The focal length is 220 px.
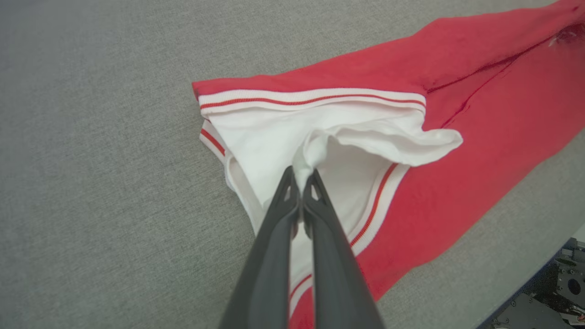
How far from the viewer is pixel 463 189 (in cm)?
17.1

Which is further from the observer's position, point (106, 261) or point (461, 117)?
point (461, 117)

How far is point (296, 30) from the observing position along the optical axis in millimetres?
211

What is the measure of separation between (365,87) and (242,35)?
124mm

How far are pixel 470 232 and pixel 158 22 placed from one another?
0.333 m

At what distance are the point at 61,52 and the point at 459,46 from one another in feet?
1.206

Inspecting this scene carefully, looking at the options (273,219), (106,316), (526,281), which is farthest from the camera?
(526,281)

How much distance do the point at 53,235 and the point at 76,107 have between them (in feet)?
0.333

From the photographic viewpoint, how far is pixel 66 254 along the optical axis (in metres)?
0.142

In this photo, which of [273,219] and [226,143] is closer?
[273,219]

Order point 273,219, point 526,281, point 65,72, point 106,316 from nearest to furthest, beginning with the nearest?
point 273,219 → point 106,316 → point 526,281 → point 65,72

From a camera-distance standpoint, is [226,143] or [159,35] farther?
[159,35]

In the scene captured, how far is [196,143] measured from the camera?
0.169 m

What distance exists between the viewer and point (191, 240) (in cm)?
14.9

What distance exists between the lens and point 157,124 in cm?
17.3

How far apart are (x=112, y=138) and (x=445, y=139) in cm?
24.7

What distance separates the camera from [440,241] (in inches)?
6.39

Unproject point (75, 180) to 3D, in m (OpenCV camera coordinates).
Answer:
(-0.159, 0.018, 0.157)

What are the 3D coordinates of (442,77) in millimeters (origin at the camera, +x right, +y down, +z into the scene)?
(128, -67, 186)

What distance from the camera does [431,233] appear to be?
0.162m

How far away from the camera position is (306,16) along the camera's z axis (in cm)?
21.9

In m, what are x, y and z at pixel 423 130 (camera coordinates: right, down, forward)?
(0.108, -0.022, 0.181)

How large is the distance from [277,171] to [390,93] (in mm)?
108
